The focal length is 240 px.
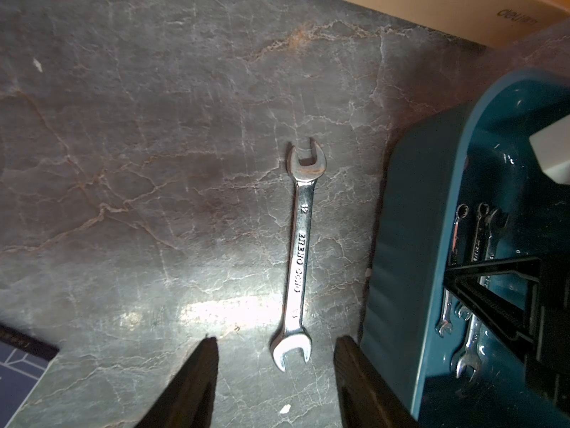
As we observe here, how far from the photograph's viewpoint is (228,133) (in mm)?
147

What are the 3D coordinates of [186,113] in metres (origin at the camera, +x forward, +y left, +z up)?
(0.138, 0.058, 0.055)

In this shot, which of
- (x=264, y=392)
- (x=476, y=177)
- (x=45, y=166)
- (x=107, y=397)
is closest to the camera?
(x=45, y=166)

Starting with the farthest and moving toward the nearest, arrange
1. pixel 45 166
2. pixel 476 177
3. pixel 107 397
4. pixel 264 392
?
pixel 476 177
pixel 264 392
pixel 107 397
pixel 45 166

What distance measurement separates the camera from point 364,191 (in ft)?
0.59

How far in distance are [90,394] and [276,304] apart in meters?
0.12

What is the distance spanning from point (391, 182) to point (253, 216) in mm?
98

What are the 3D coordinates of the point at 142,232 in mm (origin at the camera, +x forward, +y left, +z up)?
(139, 84, -10)

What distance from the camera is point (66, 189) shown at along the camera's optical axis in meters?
0.12

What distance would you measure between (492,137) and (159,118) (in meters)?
0.25

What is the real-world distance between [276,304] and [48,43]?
0.19 m

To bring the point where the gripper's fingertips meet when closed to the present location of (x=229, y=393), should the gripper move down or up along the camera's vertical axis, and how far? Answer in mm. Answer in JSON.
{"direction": "down", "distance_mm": 68}

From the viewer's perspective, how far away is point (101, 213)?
0.13 m

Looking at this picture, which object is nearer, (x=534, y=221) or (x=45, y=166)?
(x=45, y=166)

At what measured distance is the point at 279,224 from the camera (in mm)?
164

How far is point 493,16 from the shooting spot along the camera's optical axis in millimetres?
160

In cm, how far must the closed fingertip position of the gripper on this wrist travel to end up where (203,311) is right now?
7.8

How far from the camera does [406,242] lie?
0.478ft

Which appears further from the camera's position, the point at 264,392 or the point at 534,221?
the point at 534,221

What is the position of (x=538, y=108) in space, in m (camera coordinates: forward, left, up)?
(0.155, -0.158, 0.061)

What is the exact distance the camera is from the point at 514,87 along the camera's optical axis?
128 millimetres

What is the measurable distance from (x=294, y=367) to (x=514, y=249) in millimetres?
219

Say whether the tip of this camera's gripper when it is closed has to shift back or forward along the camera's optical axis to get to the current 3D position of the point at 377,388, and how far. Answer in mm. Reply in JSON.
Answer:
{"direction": "back", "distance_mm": 27}

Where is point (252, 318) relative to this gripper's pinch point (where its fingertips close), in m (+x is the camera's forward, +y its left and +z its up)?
(0.070, 0.019, -0.017)

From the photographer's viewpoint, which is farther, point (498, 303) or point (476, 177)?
point (476, 177)

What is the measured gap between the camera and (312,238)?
17.3cm

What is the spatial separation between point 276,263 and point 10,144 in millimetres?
156
